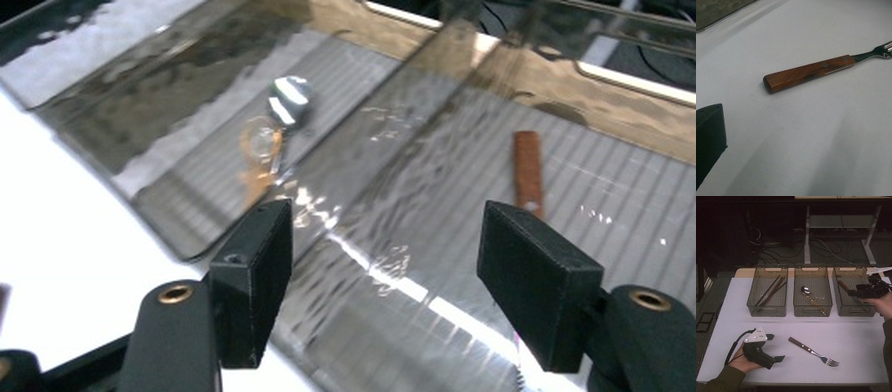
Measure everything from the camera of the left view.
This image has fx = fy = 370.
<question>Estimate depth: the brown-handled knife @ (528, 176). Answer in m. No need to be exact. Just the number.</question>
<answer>0.24</answer>
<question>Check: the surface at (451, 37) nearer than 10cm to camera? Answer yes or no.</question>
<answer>No</answer>
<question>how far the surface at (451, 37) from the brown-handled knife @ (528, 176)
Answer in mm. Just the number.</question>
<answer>104</answer>
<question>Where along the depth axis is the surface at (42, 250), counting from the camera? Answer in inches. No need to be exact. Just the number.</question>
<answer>11</answer>
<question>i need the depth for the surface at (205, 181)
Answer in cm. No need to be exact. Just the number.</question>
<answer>28</answer>
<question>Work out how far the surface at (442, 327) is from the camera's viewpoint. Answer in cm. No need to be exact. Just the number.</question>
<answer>20</answer>
